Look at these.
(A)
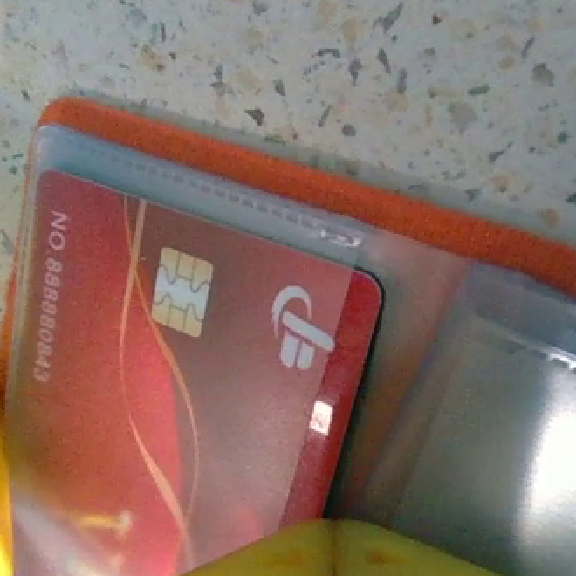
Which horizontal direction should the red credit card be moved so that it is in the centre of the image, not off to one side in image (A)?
right
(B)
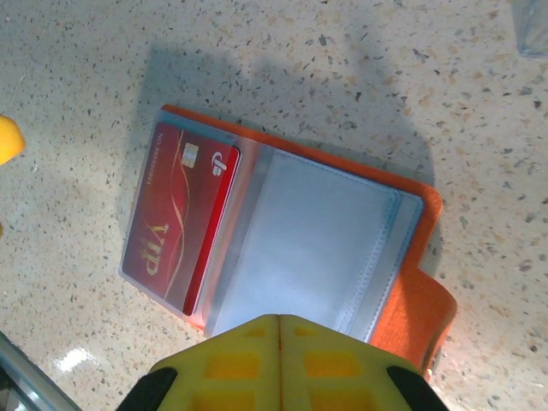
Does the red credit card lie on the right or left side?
left
